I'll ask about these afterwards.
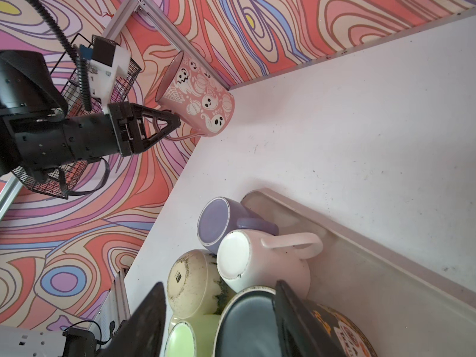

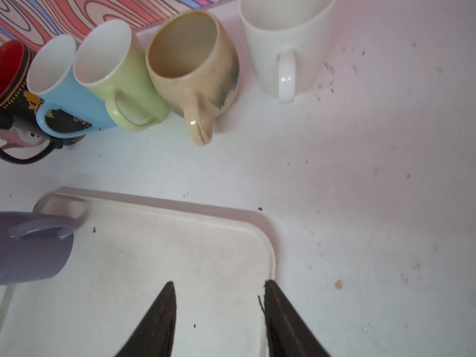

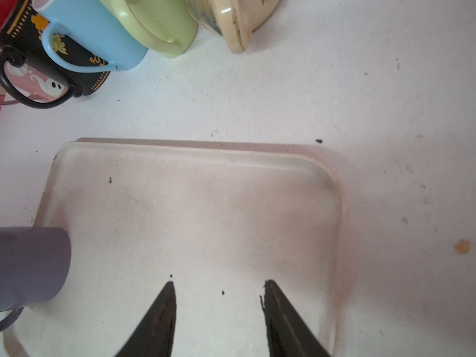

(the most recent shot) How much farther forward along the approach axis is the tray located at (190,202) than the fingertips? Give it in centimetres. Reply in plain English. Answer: Around 10.0 cm forward.
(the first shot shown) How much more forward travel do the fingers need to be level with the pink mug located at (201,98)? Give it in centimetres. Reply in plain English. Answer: It's 27.5 cm.
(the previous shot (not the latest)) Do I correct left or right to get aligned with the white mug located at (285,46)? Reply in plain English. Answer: From what I can see, right.
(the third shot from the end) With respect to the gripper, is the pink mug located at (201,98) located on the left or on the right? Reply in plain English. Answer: Should be left.
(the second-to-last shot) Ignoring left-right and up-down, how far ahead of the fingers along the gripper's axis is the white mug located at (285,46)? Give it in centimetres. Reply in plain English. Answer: Close to 12.8 cm.
